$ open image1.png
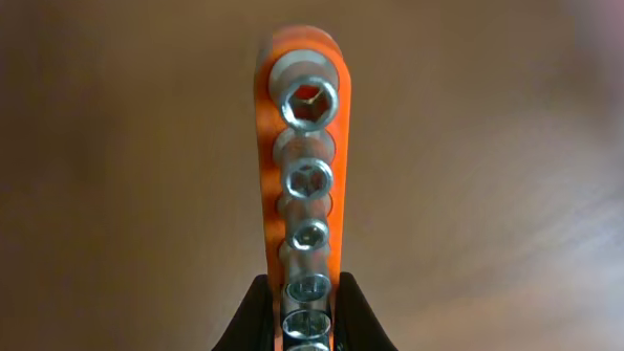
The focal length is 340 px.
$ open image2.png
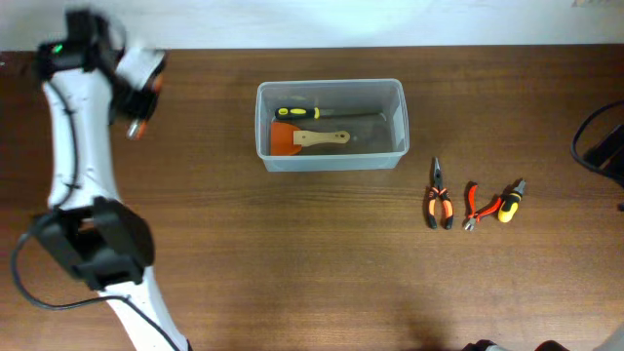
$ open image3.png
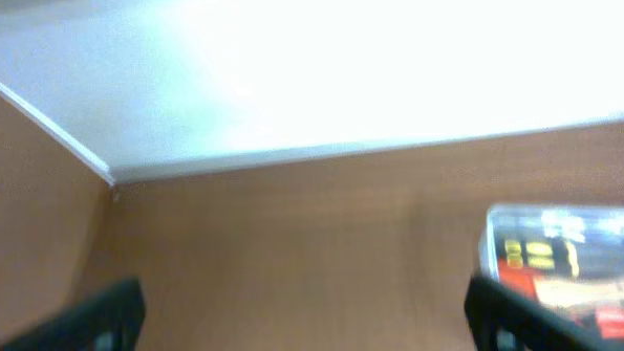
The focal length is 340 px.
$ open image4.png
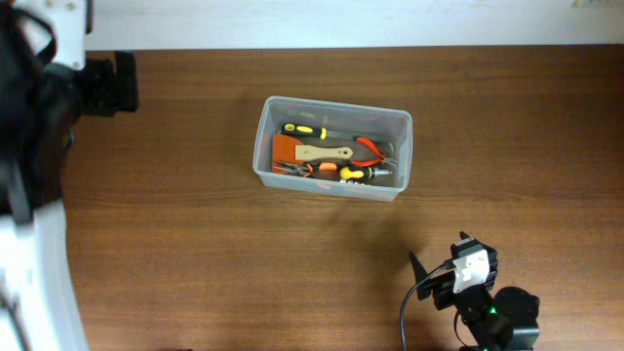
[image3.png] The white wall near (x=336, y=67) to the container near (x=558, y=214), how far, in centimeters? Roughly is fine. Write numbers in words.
forty-two centimetres
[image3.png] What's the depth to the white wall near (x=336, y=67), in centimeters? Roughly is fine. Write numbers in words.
fifty-one centimetres
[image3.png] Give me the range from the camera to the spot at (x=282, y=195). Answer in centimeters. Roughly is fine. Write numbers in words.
sixty-six centimetres
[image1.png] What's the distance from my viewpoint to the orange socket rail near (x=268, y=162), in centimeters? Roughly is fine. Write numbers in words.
seven centimetres
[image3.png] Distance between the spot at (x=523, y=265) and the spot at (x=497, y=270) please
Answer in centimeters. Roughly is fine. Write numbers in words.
four centimetres
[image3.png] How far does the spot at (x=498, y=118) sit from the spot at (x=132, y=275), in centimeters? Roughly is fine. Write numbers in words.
seventy-three centimetres
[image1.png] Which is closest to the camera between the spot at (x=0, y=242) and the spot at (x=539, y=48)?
the spot at (x=539, y=48)
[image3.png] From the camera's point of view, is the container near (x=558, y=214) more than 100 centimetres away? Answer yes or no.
no
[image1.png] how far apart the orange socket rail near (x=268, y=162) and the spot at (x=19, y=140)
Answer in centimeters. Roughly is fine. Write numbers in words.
thirty-five centimetres
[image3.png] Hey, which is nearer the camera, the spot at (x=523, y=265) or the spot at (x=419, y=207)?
the spot at (x=523, y=265)
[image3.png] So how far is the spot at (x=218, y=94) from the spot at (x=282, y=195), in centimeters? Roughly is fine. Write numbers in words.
twenty-three centimetres
